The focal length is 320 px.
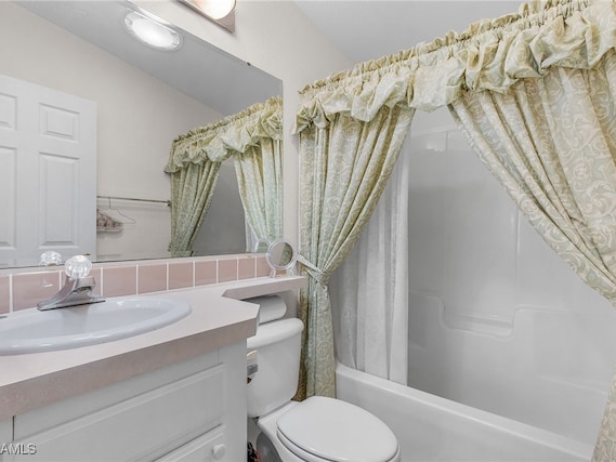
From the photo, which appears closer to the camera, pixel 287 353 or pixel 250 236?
pixel 287 353

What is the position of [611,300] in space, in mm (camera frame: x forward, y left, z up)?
(1013, -971, -222)

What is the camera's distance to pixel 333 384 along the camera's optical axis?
1.61 meters

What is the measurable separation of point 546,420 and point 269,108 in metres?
2.27

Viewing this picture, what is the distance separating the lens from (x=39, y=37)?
94 centimetres

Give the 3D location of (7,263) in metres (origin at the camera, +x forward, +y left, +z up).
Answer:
(0.89, 0.85, -0.09)

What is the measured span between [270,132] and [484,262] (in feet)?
5.00

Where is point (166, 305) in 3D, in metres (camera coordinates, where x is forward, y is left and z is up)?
(0.93, 0.42, -0.22)

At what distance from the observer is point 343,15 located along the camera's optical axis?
180cm

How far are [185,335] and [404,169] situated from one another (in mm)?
1259

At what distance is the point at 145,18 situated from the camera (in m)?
1.18

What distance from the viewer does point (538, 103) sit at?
1142 millimetres

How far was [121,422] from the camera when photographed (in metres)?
0.58

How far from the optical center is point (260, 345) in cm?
124

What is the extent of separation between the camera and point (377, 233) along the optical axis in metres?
1.63

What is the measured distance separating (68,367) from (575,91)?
5.02 ft

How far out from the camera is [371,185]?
153 cm

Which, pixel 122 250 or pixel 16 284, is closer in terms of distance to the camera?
pixel 16 284

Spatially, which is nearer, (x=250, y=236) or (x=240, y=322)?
(x=240, y=322)

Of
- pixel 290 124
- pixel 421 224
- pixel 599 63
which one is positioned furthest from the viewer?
pixel 421 224

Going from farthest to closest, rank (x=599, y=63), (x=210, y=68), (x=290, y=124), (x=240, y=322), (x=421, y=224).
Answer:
(x=421, y=224), (x=290, y=124), (x=210, y=68), (x=599, y=63), (x=240, y=322)

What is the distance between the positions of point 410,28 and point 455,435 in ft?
6.71

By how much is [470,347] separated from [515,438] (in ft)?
2.95
